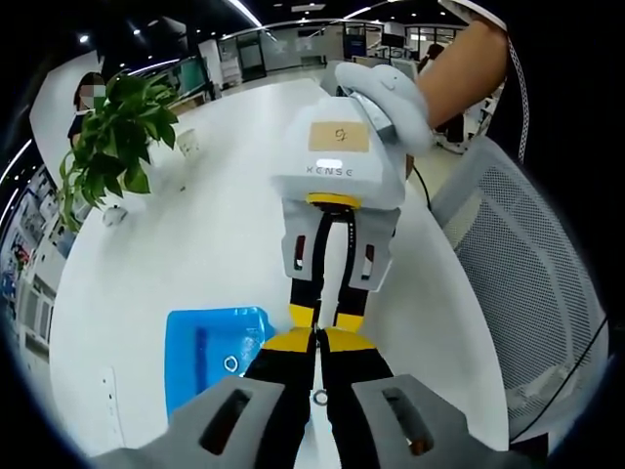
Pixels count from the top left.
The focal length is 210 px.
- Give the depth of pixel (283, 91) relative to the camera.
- 36.3 inches
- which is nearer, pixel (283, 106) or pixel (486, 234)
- Pixel (486, 234)
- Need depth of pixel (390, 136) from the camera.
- 3.5 inches
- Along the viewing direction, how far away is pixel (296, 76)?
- 156.2 inches
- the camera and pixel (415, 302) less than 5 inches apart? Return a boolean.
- False
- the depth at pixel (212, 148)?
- 21.0 inches
